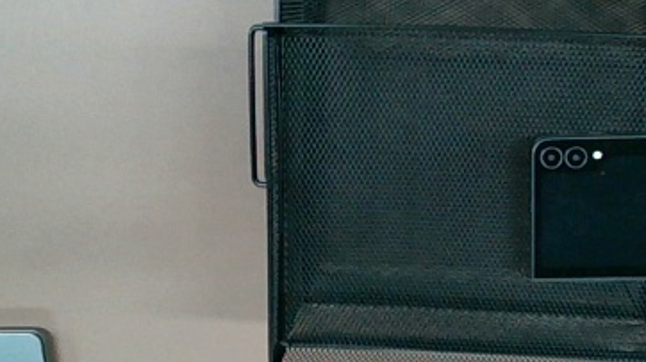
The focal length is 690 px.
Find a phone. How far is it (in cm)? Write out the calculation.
Location: (596, 184)
Edges: (598, 136), (598, 279)
Apparent size = 279 - 136 = 143 px
Actual size ≈ 8.1 cm
Distance from the camera = focal length * actual size / apparent size = 690 * 8.1 / 143 = 39.1 cm
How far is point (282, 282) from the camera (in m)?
0.410
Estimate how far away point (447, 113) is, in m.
0.500
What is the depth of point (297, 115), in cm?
38.8
